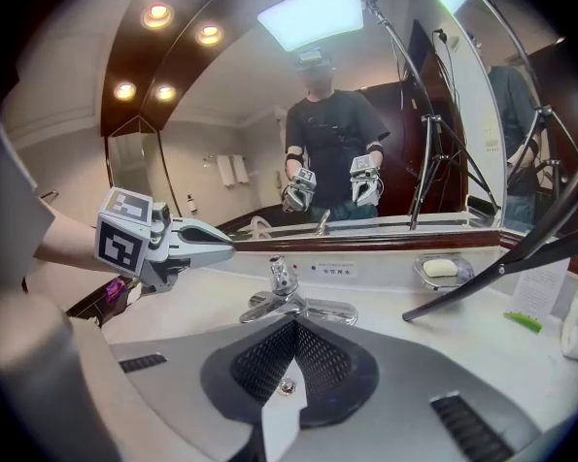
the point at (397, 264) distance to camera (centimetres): 24.3
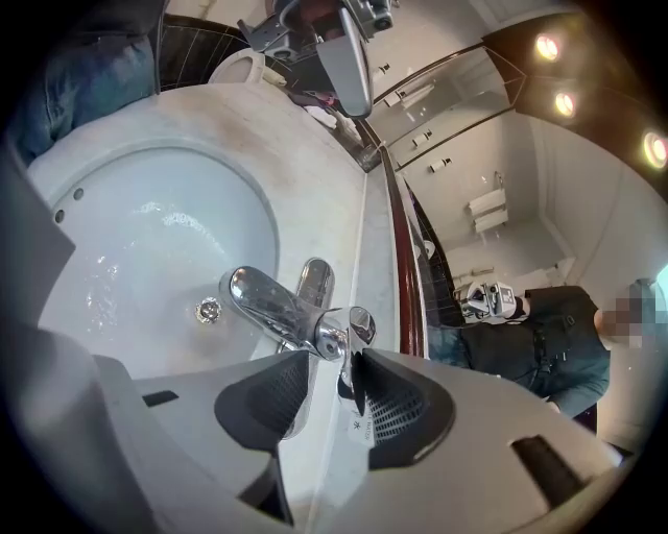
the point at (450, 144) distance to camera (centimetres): 82.3
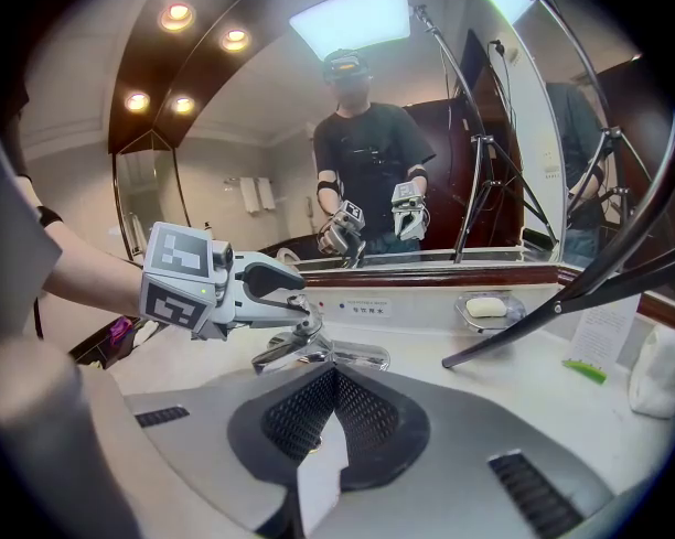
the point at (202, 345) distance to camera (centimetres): 37.9
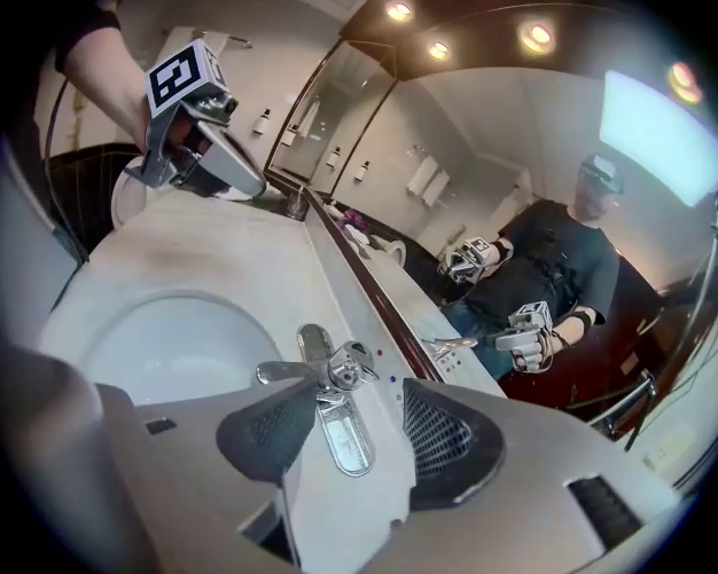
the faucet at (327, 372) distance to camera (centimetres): 20.3
